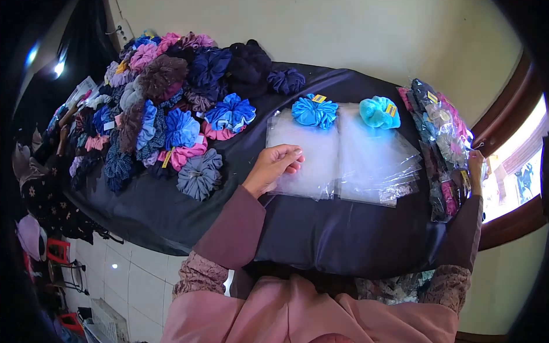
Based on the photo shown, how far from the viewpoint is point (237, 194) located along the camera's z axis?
32.1cm

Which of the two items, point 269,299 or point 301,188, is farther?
point 301,188

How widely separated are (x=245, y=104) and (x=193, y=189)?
272mm

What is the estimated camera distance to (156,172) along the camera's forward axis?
1.345ft

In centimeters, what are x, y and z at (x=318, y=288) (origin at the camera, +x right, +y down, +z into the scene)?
(11.9, 32.0, 40.4)

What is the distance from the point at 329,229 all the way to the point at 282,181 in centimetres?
15.3

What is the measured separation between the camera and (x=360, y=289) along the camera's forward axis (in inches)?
26.71

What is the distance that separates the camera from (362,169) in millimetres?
398

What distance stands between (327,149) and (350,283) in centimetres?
39.6

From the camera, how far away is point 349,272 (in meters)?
0.33

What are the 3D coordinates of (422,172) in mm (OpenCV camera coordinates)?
(424, 1, 385)

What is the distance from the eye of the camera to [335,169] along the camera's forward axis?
40.7 centimetres

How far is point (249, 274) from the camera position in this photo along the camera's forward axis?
1.457ft

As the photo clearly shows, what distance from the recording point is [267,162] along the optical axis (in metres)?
0.35

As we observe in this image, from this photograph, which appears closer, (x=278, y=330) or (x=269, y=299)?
(x=278, y=330)

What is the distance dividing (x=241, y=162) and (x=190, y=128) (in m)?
0.17

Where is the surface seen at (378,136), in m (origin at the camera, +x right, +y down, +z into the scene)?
(0.303, -0.105, 0.451)

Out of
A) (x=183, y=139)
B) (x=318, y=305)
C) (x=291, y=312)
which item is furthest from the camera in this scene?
(x=183, y=139)

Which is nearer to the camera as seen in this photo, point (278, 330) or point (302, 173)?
point (278, 330)

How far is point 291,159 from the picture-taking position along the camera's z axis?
0.35 m

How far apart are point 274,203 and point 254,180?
86 millimetres

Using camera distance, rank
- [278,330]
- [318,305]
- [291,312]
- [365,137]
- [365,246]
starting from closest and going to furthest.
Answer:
[278,330], [291,312], [318,305], [365,246], [365,137]

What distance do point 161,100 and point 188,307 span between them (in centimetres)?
47.7
